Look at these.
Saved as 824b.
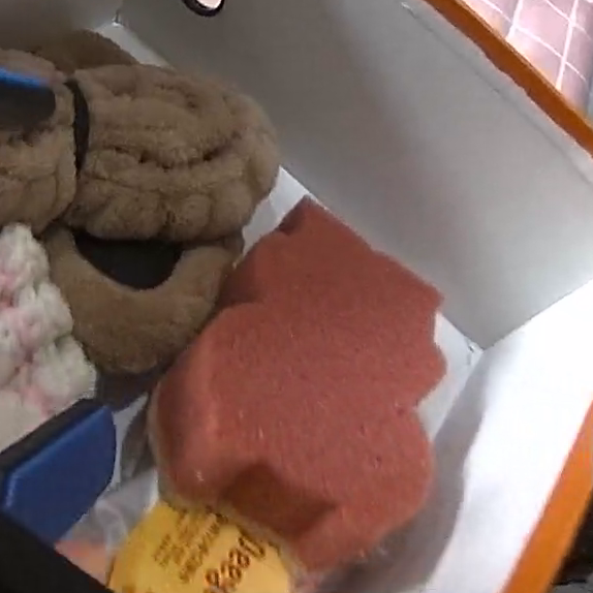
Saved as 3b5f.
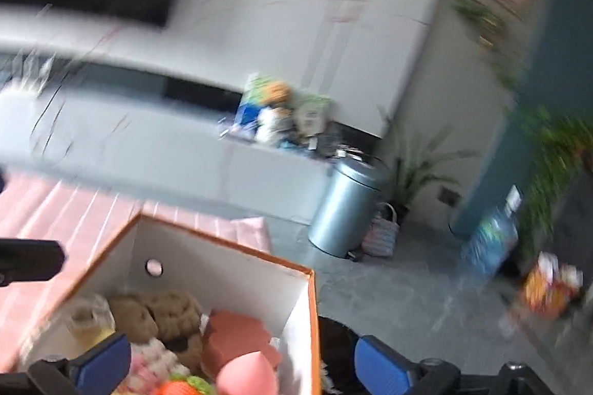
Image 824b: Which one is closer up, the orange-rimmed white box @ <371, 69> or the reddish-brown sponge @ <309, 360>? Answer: reddish-brown sponge
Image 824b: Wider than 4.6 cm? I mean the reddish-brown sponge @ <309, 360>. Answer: Yep
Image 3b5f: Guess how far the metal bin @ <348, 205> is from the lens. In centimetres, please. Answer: 154.9
